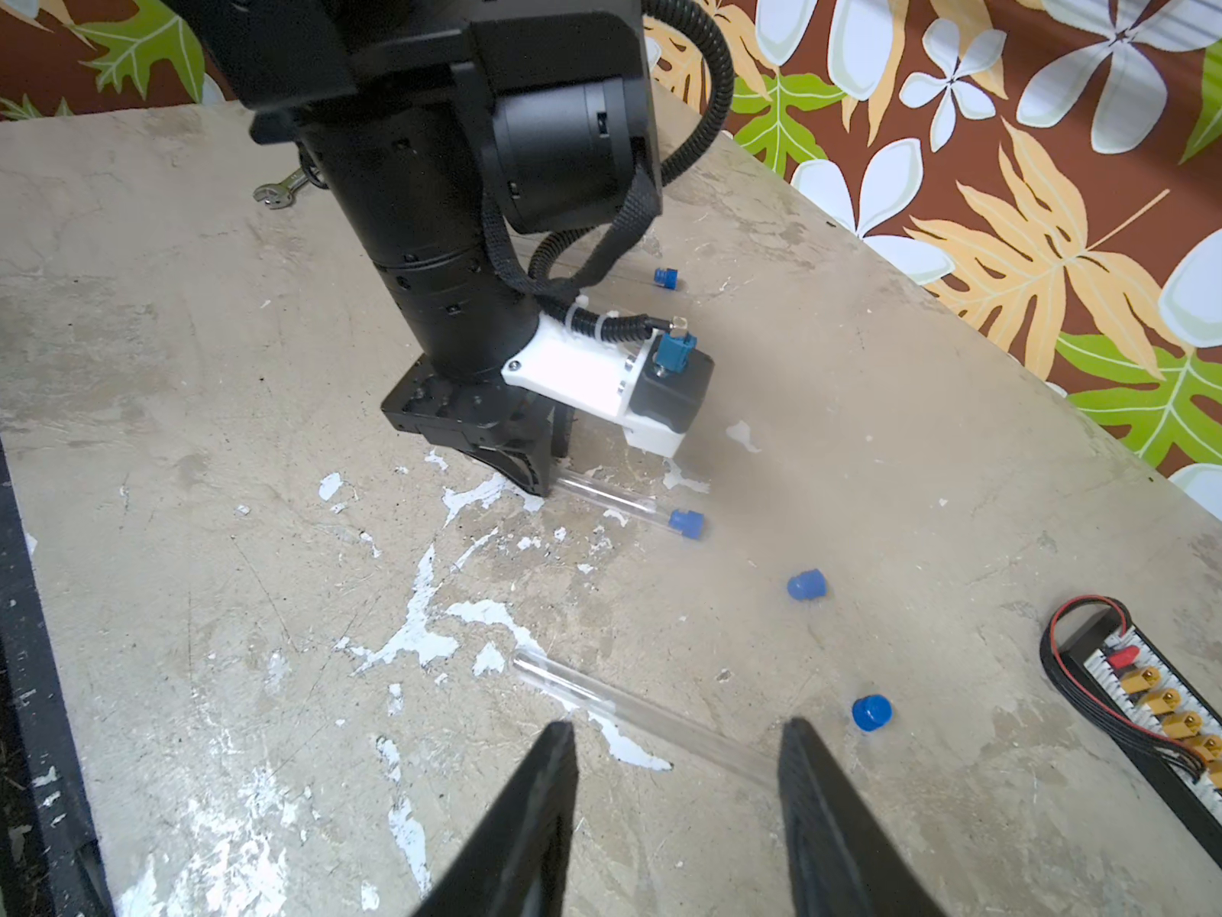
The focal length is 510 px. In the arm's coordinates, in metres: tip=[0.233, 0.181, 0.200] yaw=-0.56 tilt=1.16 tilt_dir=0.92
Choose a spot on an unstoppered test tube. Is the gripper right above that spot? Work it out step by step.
Unstoppered test tube: pixel (644, 715)
Going straight down, the gripper lands at: (595, 843)
Gap right in the picture ≈ 0.021 m
Gap up in the picture ≈ 0.052 m
Picture right, in the arm's axes = (cos(yaw), sin(yaw)) = (cos(-0.56), sin(-0.56)) = (0.847, -0.531)
Picture up, in the arm's axes = (-sin(yaw), cos(yaw)) = (0.531, 0.847)
Move = gap right × picture right + gap up × picture up = 0.021 × (0.847, -0.531) + 0.052 × (0.531, 0.847) = (0.045, 0.033) m
Goal = tip + move = (0.233, 0.181) + (0.045, 0.033) = (0.278, 0.214) m
Length of the move = √(0.045² + 0.033²) = 0.056 m
Lined up (within 0.02 m)? 0.056 ≥ 0.02, so no
